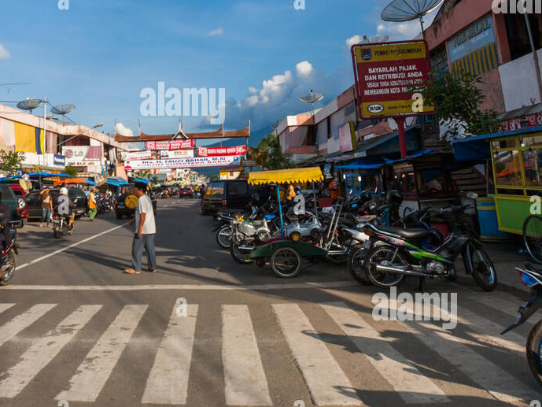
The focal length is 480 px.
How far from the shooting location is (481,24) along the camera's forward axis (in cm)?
1944

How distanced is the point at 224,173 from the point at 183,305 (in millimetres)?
53105

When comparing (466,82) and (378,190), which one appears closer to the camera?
(466,82)

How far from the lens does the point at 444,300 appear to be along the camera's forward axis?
8554 mm

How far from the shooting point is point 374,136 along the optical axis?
3097cm

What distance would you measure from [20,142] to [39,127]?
5543 millimetres

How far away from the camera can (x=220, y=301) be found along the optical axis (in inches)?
327

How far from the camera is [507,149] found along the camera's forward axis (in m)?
11.8

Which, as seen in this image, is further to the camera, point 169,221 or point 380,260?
point 169,221

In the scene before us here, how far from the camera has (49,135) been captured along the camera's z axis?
164ft

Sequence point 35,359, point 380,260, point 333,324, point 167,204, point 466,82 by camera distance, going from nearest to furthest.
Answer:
point 35,359
point 333,324
point 380,260
point 466,82
point 167,204

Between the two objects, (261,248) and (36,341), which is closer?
(36,341)

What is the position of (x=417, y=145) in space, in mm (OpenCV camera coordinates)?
(6696, -2895, 24234)

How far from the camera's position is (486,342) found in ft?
20.8

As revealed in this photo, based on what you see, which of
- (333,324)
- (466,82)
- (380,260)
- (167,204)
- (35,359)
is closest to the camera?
(35,359)

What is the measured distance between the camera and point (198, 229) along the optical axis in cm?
2117

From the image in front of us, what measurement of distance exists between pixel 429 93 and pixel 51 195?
18574 millimetres

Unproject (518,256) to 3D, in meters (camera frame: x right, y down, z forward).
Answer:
(5.28, 1.04, 12.03)

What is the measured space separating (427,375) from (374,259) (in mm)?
4056

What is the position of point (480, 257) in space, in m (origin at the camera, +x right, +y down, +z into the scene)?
(3.47, 0.83, 9.26)

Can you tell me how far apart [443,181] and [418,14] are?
8.21 metres

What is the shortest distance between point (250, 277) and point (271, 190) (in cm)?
1425

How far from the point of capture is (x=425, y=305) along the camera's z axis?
8205mm
